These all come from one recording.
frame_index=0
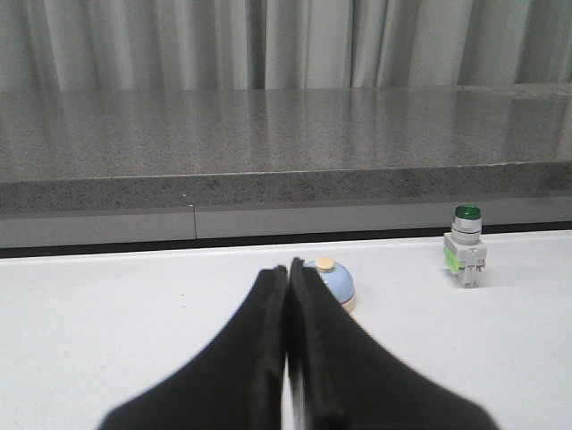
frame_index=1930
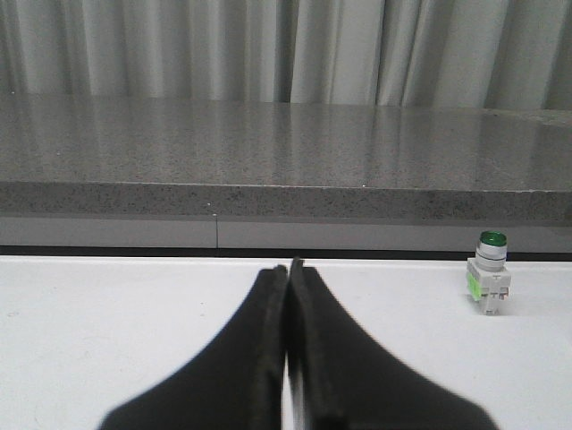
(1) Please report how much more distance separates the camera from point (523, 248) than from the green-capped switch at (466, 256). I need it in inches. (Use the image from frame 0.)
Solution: Roughly 3.5 inches.
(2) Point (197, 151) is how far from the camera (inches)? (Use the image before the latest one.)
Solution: Estimated at 23.2 inches.
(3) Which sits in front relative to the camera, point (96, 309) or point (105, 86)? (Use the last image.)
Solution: Pretty sure it's point (96, 309).
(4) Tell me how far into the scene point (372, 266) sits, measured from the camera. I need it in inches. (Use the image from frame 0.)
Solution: 19.7 inches, roughly.
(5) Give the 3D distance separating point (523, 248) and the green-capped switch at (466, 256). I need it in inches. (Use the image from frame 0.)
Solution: Around 5.4 inches.
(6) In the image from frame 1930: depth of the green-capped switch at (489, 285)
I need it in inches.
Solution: About 17.3 inches from the camera.
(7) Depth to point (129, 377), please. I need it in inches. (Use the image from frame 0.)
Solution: Somewhere near 13.9 inches.
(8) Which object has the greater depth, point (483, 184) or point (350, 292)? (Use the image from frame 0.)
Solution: The farther one is point (483, 184).
